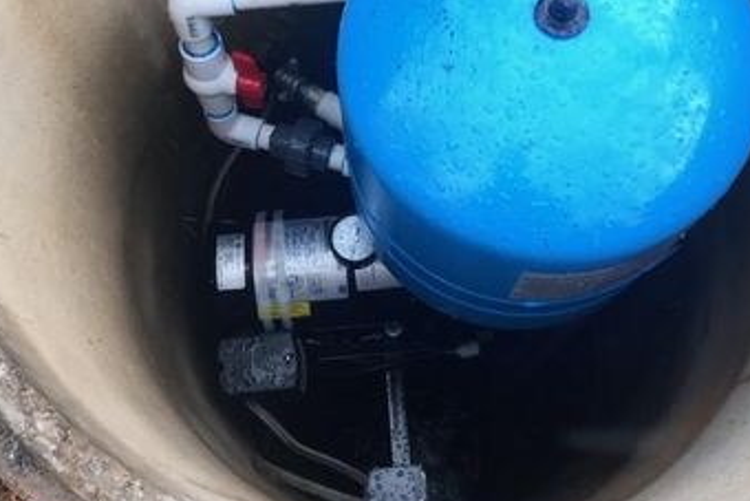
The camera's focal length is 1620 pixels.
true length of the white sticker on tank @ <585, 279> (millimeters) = 180
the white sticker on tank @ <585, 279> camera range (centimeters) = 169
